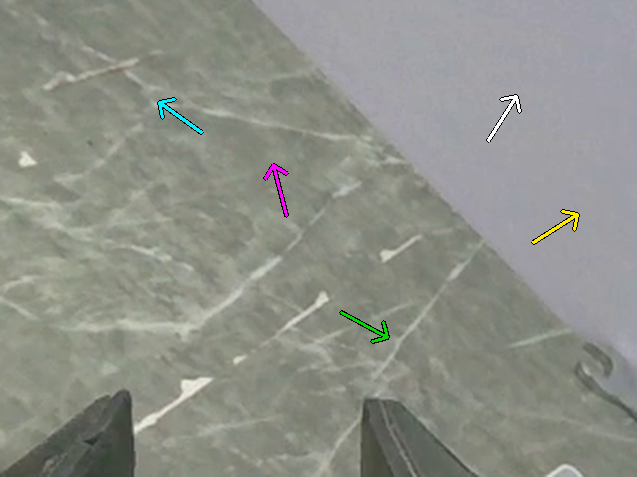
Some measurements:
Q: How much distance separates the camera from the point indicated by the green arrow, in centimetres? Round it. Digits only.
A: 62
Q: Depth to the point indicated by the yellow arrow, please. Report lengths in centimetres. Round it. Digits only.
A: 68
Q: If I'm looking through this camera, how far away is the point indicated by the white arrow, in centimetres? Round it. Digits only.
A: 67
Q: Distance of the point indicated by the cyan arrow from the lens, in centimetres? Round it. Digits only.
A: 66
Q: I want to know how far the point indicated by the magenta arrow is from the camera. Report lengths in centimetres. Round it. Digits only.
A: 67
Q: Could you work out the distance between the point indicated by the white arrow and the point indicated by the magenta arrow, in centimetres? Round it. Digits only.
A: 18
